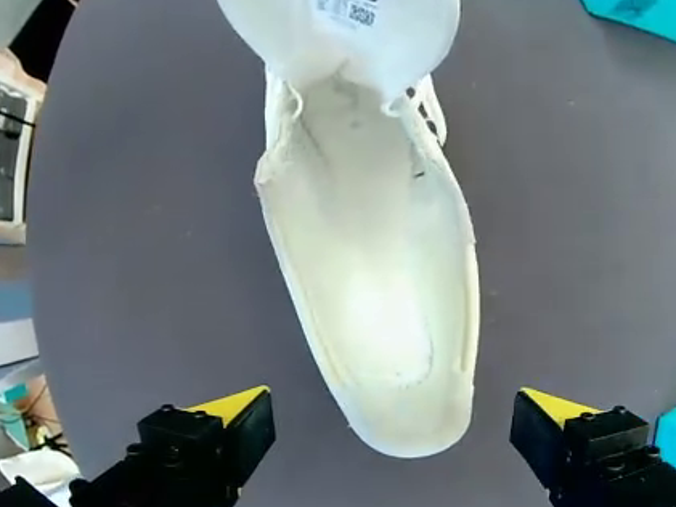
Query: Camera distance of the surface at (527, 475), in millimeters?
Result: 199
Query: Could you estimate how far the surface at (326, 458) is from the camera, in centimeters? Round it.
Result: 22
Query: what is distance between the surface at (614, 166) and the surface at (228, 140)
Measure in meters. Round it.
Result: 0.30
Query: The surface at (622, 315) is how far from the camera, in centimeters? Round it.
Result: 19
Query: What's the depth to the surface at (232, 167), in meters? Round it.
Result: 0.24
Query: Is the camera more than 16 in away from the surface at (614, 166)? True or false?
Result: false
